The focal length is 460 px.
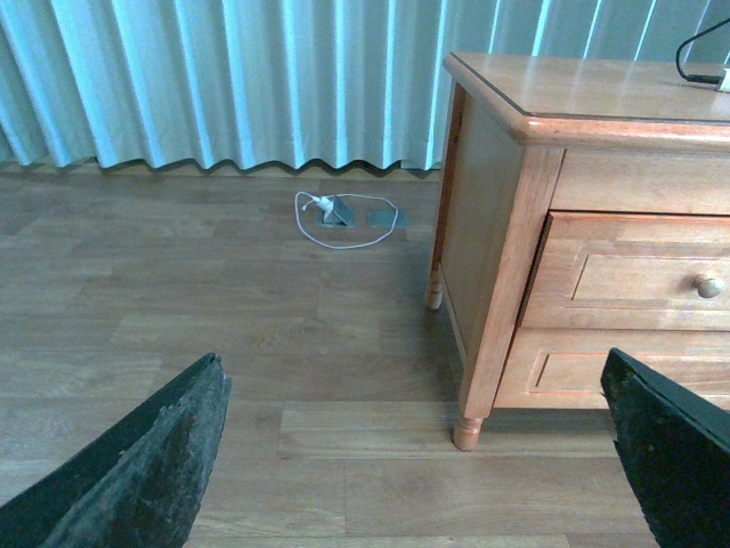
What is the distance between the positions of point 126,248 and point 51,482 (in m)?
1.251

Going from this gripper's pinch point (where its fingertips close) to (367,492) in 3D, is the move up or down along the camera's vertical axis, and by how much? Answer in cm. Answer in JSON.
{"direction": "down", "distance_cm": 28.3}

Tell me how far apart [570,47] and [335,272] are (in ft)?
3.365

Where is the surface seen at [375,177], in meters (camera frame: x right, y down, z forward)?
(0.040, -0.368, 1.632)

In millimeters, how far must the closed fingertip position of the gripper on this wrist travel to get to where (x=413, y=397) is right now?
719

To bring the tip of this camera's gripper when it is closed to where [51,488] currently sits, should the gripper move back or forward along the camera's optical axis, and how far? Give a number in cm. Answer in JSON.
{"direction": "back", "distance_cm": 4.0}

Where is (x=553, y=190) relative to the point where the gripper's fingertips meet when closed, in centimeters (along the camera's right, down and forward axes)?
(17.3, -10.6, 33.8)

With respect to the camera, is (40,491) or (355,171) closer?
(40,491)

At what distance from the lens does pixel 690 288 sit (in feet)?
1.672

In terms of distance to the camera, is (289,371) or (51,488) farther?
(289,371)

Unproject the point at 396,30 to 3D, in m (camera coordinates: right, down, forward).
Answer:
(0.096, -0.757, 1.369)

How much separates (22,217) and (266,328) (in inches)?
35.49

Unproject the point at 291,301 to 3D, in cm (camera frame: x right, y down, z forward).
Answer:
(-16.2, 4.8, 101.0)

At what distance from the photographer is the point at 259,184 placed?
153.8 centimetres

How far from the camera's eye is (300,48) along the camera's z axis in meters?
1.369

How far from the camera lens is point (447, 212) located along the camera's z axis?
32.62 inches

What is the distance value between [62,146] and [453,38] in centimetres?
133.2

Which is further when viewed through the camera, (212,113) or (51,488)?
(212,113)

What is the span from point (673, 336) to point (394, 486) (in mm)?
418

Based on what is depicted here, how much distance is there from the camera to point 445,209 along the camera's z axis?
2.748ft

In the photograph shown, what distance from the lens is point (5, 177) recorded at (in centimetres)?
152.1

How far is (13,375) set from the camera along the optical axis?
80.9 centimetres

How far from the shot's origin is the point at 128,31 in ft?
4.338

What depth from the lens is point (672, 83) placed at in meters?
0.561

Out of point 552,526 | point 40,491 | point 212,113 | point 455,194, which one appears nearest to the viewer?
point 40,491

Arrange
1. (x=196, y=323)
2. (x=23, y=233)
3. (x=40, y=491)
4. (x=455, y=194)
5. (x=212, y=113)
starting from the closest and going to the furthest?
(x=40, y=491), (x=455, y=194), (x=196, y=323), (x=23, y=233), (x=212, y=113)

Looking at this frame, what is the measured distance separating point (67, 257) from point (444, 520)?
1.060 meters
